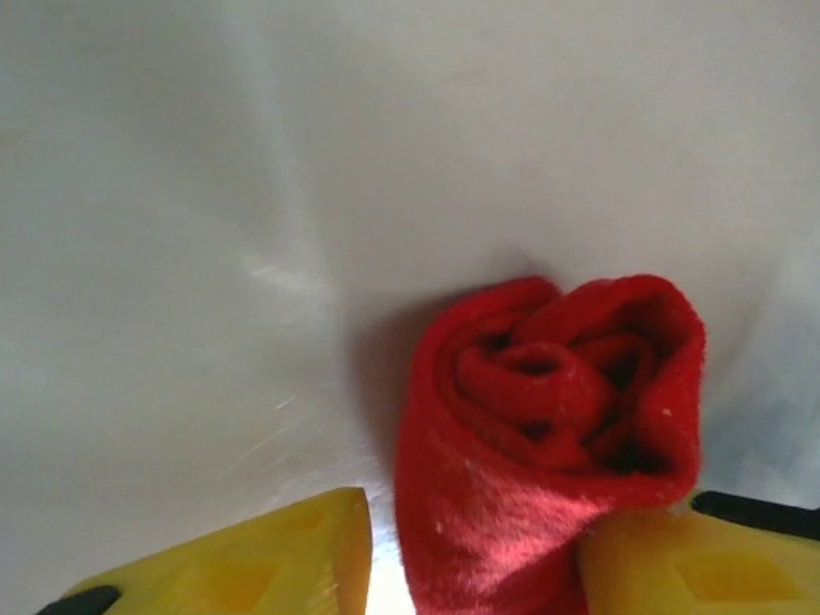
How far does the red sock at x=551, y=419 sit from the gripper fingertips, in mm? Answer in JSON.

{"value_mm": 30}

